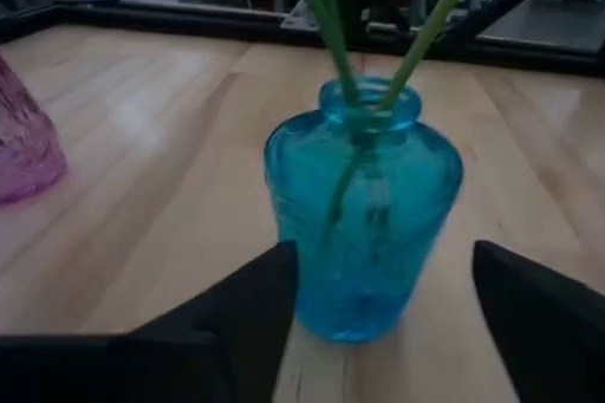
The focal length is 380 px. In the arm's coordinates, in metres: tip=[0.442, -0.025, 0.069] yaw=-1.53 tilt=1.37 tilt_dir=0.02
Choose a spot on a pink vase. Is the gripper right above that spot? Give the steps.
Pink vase: at (19, 161)
Spot straight below the gripper: (363, 392)
Offset right in the image ≈ -0.186 m
Offset up in the image ≈ 0.098 m
Image right, in the arm's axes = (cos(yaw), sin(yaw)) = (cos(-1.53), sin(-1.53)) = (0.041, -0.999)
Image up, in the arm's axes = (-sin(yaw), cos(yaw)) = (0.999, 0.041)
Move = offset right * image right + offset up * image up = -0.186 * (0.041, -0.999) + 0.098 * (0.999, 0.041) = (0.090, 0.190) m
New position = tip + move = (0.442, -0.025) + (0.090, 0.190) = (0.532, 0.165) m
Length of the move = sqrt(0.090^2 + 0.190^2) = 0.210 m
Lined up (within 0.02 m)? 0.210 >= 0.02, so no
